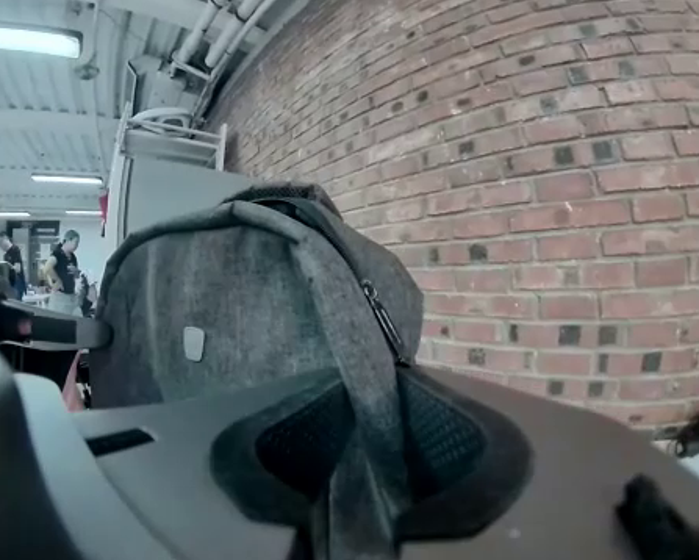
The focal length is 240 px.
<question>Let me know the depth of pixel [188, 82]. Answer in centimetres. Leave out the unit.</question>
<answer>131.9</answer>
<question>I want to know how far pixel [240, 133] is from the camera. Answer in centimetres. Leave out the unit.</question>
<answer>124.9</answer>
<question>What's the distance to pixel [515, 205] from the camera position in centimetres? Leave out the unit.</question>
<answer>39.2</answer>
<question>camera to pixel [421, 379] distance pls
Answer in centimetres. Leave out the unit.</question>
<answer>9.1</answer>
<question>Is pixel [215, 155] or is pixel [247, 183] the farther one from the camera?</question>
<answer>pixel [215, 155]</answer>
